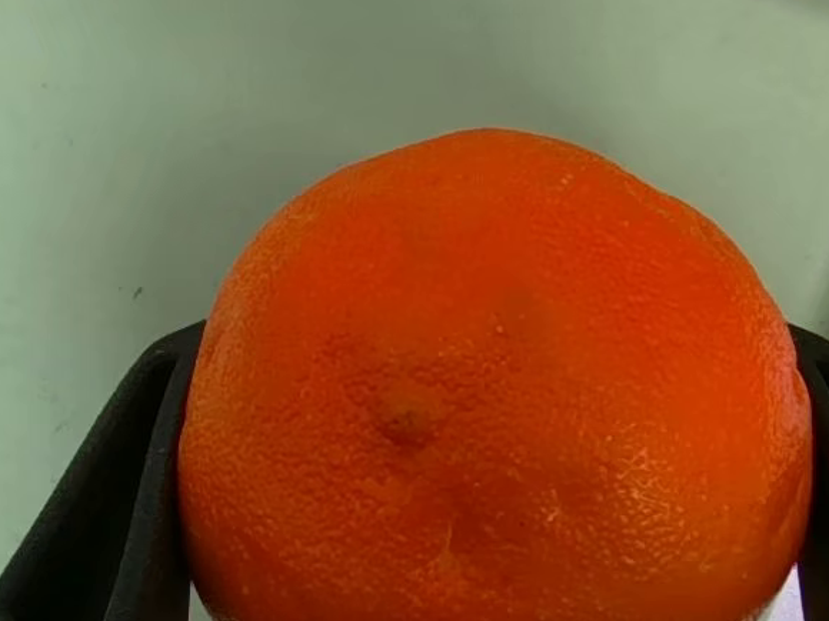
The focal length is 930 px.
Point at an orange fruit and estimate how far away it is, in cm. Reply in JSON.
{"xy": [498, 444], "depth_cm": 8.2}
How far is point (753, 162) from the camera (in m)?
0.15
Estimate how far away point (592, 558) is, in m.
0.08
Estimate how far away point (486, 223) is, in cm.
8.9
